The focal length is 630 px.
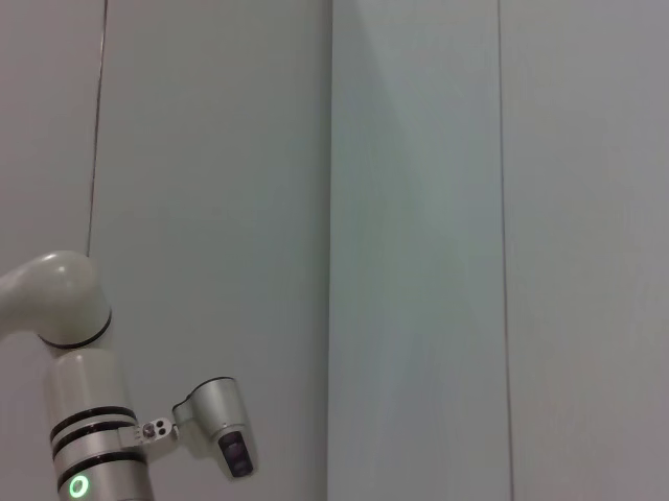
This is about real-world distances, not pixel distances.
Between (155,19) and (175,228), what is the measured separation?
1.039 feet

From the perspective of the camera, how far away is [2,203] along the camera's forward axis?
2.752 ft

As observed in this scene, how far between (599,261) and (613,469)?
6.85 inches

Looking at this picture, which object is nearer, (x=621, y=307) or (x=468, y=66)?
(x=621, y=307)

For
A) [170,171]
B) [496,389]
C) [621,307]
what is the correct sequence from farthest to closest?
1. [170,171]
2. [496,389]
3. [621,307]

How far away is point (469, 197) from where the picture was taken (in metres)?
0.70

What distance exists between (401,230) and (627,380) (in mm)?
343

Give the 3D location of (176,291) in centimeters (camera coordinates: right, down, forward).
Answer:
(-24.4, 5.7, 93.4)

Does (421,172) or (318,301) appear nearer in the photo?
(421,172)

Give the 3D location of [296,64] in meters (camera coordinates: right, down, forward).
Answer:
(-0.074, -0.308, 1.034)

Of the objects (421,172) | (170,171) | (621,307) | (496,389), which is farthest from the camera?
(170,171)

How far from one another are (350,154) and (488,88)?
26.7 centimetres

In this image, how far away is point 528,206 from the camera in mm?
630

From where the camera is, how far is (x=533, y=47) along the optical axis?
644 mm

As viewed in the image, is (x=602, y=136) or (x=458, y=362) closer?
(x=602, y=136)

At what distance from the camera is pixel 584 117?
1.916 feet

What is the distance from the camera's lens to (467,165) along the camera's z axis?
0.71m

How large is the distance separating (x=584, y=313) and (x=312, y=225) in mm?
529

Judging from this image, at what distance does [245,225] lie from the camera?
984 mm

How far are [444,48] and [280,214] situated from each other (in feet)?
1.23

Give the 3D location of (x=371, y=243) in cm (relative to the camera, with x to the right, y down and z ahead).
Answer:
(4.0, -1.3, 85.0)

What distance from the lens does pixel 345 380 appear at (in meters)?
0.87

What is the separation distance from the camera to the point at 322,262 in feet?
3.29
